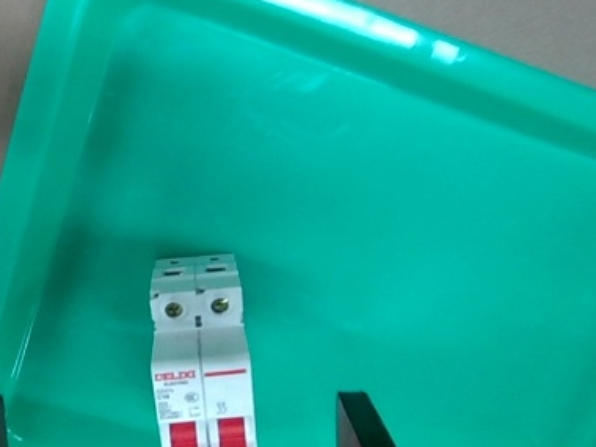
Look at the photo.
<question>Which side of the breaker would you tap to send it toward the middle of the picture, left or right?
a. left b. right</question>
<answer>a</answer>
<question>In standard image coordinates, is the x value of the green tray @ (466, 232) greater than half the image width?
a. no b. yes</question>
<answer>b</answer>
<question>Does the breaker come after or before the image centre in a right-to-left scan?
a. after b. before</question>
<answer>a</answer>
